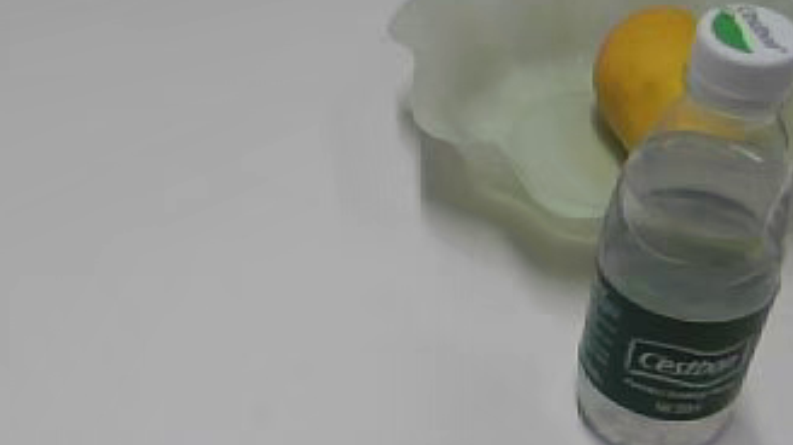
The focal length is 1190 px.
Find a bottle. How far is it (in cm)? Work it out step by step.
Pixel: (692, 245)
Endpoints: (607, 214), (783, 246)
Size in pixels = √((783 − 607)² + (246 − 214)²) = 179 px
Actual size ≈ 5.7 cm
Distance = focal length × actual size ÷ size in pixels = 1190 × 5.7 ÷ 179 = 37.9 cm
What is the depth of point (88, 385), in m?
0.451
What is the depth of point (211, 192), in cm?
53.1
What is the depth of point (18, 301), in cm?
47.8
